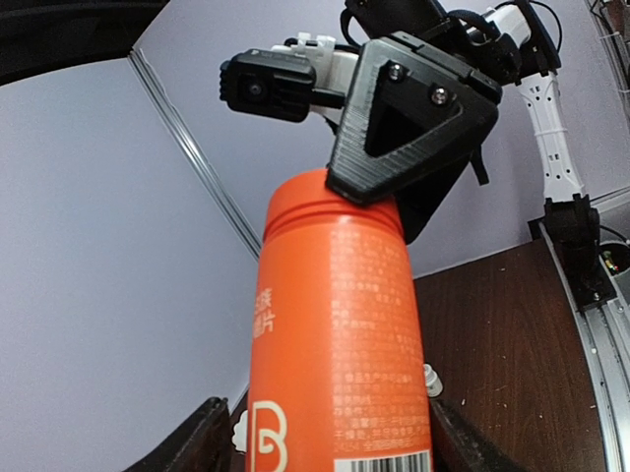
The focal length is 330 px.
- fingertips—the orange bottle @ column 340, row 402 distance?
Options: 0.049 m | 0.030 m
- 0.030 m
